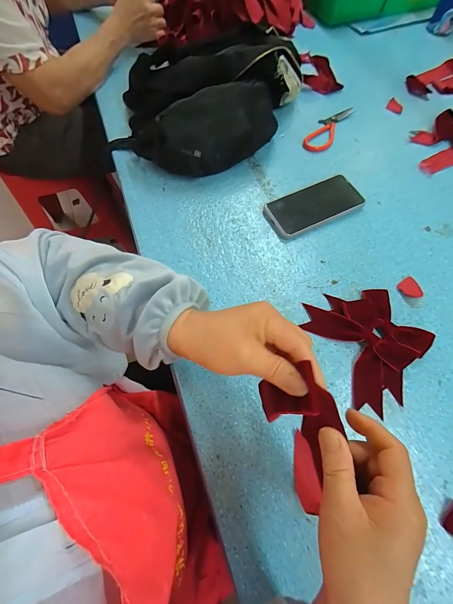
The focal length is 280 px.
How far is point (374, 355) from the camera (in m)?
0.366
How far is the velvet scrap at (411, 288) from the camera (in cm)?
41.8
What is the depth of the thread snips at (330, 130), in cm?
56.4
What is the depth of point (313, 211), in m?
0.465
